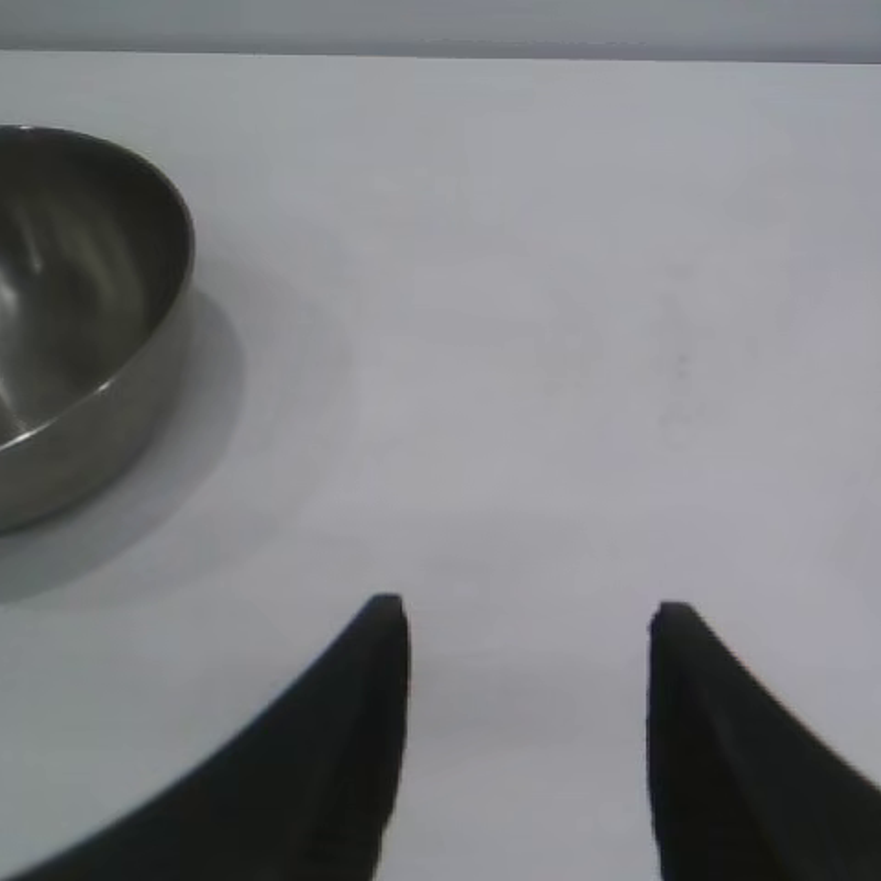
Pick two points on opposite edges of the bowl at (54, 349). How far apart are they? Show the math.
Actual size ~ 10.5 cm
Edges: (71, 131), (71, 509)
Size in pixels = 509 - 131 = 378 px
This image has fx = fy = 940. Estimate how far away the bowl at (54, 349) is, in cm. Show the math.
Depth = focal length * actual size / size in pixels = 940 * 10.5 / 378 = 26.1 cm
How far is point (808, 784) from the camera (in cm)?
8.1
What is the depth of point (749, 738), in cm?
8.8
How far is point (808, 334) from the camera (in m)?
0.300
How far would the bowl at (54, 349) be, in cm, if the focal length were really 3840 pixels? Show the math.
Depth = focal length * actual size / size in pixels = 3840 * 10.5 / 378 = 106.7 cm
